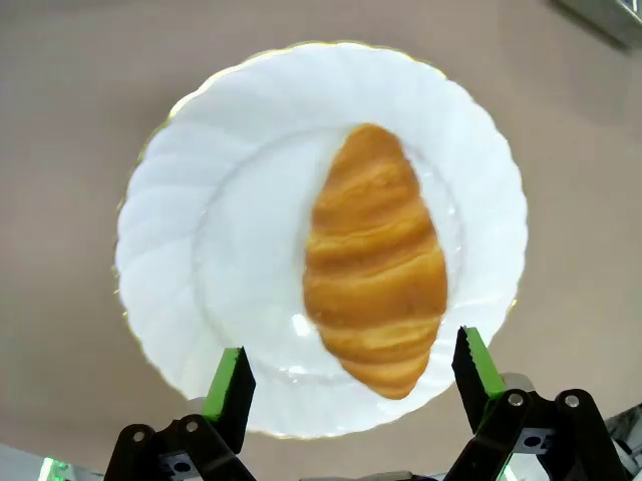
Q1. the bread seen at (376, 261), width
(in centimeters) Roughly is fine.
A1. 6

Q2. How far away from the viewer does the bread seen at (376, 261) sit? (in centimeters) Roughly is fine.
A2. 15

Q3. Estimate, in the real 3D scene, the distance from the bread seen at (376, 261) to the round white plate seen at (202, 252). (in centimeters) Roughly is fine.
A3. 8

